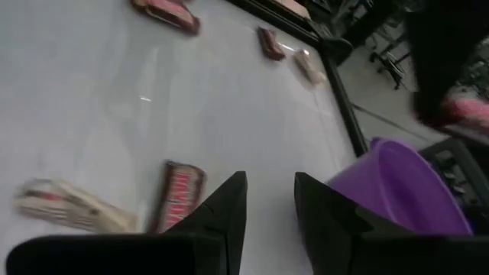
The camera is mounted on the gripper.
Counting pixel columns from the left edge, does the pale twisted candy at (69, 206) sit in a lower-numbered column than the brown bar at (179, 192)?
Yes.
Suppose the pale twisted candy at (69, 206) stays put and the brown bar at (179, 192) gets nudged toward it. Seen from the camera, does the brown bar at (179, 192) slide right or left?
Left.
